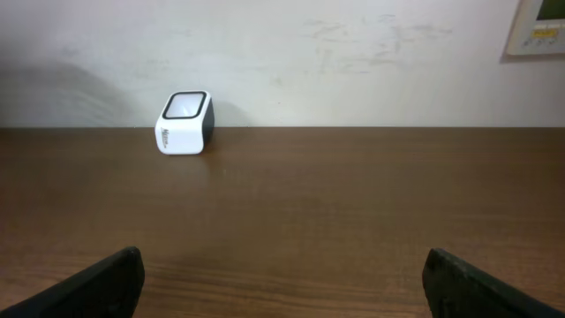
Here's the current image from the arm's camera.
Checking: how far is the spot at column 202, row 91 from my camera right now? 59.0 cm
What's the distance to the spot at column 531, row 36 from the camera position? 50.2 cm
Find the distance between the spot at column 400, row 167 and the camera. 46.4 cm
Depth of the spot at column 153, row 51 from the viewer? 59.7 cm
what is distance of the spot at column 398, row 237 to the camera 33.1 cm
